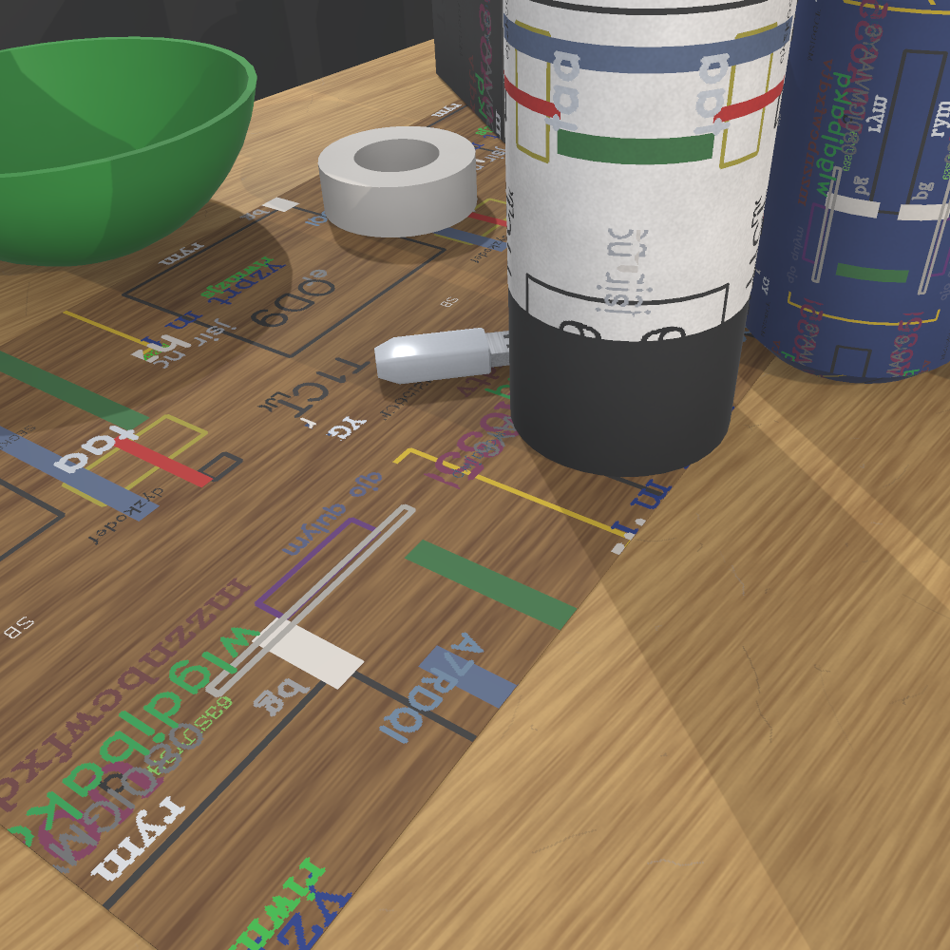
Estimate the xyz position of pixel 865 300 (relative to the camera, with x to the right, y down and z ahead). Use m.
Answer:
(0.101, -0.045, 0.256)

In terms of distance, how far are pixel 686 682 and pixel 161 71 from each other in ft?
1.081

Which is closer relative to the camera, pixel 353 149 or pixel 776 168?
pixel 776 168

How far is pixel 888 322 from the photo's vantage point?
25.9 centimetres

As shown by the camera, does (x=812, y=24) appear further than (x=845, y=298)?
No

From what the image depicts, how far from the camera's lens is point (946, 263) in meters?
0.249

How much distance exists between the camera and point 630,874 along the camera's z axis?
0.556ft

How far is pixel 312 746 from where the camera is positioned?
19.1 centimetres

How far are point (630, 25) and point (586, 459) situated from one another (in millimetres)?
103

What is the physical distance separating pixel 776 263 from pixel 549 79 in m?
0.100

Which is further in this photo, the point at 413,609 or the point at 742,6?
the point at 413,609

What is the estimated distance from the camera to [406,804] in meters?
0.181

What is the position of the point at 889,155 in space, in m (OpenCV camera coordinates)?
(0.097, -0.075, 0.233)

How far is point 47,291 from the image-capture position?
1.110 ft

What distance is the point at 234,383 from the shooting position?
0.290m

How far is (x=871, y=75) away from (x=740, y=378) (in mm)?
87

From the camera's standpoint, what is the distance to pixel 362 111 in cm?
46.3
